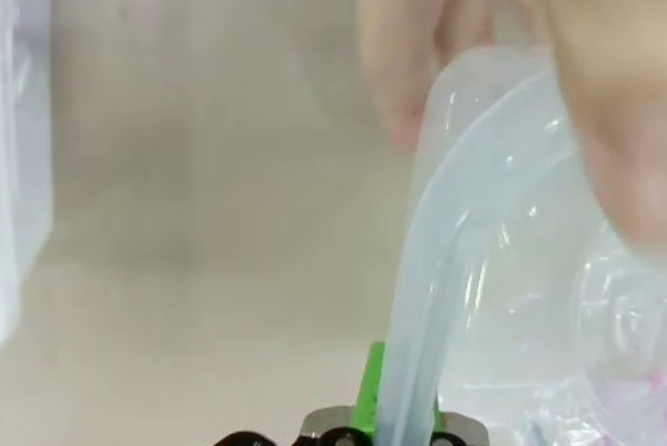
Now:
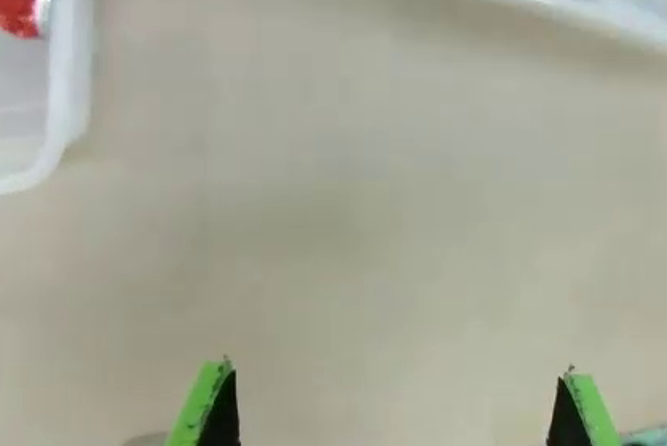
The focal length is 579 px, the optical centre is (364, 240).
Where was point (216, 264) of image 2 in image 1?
[194, 377]
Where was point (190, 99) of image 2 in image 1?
[165, 210]
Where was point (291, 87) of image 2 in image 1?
[285, 207]
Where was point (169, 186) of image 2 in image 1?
[142, 298]
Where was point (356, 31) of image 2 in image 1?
[371, 148]
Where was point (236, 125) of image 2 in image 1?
[219, 244]
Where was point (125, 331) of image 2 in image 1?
[99, 422]
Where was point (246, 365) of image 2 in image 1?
out of view
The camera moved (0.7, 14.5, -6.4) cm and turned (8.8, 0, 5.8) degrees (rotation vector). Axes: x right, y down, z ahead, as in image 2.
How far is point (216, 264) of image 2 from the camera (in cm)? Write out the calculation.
Match in image 1: (194, 377)
Lens distortion: too large to triangulate
Estimated depth ~ 42.4 cm
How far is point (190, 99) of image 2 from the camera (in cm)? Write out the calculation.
Match in image 1: (165, 210)
Lens distortion: too large to triangulate
Estimated depth ~ 39.1 cm
